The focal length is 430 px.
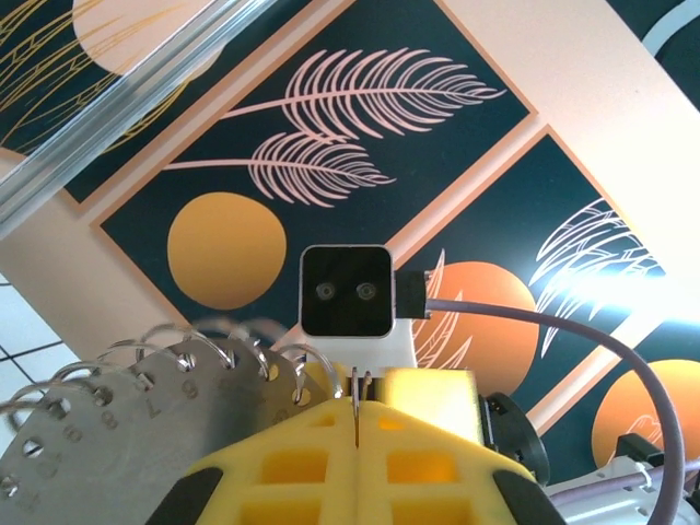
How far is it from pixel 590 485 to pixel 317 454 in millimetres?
321

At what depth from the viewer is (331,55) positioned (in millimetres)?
659

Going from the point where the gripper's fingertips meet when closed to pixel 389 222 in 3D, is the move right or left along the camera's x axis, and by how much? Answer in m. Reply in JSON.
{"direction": "right", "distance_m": 0.063}

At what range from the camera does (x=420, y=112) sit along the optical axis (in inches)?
26.23

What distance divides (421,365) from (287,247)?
277mm

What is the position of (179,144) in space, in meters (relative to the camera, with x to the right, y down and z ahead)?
(-0.253, -0.181, 0.650)

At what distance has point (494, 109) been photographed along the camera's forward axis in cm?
67.1

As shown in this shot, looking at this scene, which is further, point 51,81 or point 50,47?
point 51,81

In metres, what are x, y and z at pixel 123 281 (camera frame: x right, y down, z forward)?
(-0.338, 0.025, 0.647)

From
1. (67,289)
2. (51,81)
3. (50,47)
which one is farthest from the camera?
(67,289)

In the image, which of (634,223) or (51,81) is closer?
(51,81)

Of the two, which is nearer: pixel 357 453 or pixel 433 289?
pixel 357 453

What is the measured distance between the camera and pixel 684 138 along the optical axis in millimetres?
684

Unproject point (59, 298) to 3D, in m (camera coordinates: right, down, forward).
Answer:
(-0.430, 0.049, 0.640)

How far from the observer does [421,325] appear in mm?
673

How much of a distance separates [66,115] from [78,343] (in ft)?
1.067

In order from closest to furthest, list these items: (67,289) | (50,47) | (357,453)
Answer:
(357,453), (50,47), (67,289)

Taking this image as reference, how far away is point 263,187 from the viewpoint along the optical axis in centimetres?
65.8

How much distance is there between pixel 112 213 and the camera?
0.646 metres

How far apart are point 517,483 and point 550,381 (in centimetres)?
70.9

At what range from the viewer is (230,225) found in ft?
2.153

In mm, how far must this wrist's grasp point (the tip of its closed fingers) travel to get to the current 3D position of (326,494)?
36

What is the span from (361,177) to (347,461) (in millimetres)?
620

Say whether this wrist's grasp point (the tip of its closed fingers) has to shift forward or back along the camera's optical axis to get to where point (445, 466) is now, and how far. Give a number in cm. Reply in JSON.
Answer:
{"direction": "back", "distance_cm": 2.4}

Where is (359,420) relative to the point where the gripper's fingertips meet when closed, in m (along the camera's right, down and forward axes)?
(0.001, -0.005, -0.014)

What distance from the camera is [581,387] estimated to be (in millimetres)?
687

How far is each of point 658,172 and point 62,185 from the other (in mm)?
923
